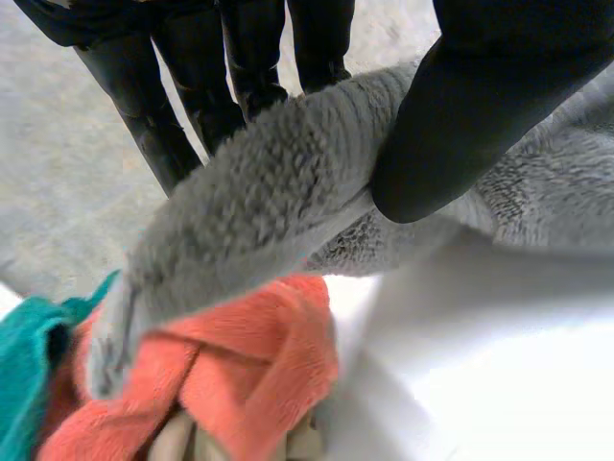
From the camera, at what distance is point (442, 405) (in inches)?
8.22

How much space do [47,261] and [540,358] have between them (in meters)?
0.634

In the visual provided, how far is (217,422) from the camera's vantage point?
7.15 inches

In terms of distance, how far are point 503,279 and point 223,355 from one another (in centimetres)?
17.4

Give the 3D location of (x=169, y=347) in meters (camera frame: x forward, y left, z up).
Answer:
(0.200, 0.074, -0.060)

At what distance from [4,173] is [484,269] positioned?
2.001 feet

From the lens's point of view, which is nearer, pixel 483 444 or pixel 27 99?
pixel 483 444

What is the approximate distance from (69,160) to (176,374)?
1.560ft

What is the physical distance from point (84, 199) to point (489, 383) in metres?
0.580

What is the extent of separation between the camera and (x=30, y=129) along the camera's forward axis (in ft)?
1.684

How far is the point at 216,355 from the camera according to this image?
200mm

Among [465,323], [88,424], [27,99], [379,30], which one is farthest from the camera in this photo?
[379,30]

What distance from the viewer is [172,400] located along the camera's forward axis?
20.1cm

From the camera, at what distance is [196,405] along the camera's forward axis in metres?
0.191

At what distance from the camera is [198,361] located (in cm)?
20.2

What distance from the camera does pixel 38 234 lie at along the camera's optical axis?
0.551 meters

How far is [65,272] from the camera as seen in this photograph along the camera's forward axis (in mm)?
580

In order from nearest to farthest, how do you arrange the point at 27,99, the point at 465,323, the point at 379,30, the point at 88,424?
the point at 88,424, the point at 465,323, the point at 27,99, the point at 379,30

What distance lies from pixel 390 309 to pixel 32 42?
562 mm

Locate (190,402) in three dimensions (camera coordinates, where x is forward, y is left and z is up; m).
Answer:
(0.194, 0.061, -0.088)

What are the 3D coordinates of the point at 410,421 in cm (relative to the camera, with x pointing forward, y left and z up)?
(21.2, -5.8, -10.6)

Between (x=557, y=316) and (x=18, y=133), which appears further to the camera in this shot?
(x=18, y=133)

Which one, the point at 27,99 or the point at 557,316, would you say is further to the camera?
the point at 27,99
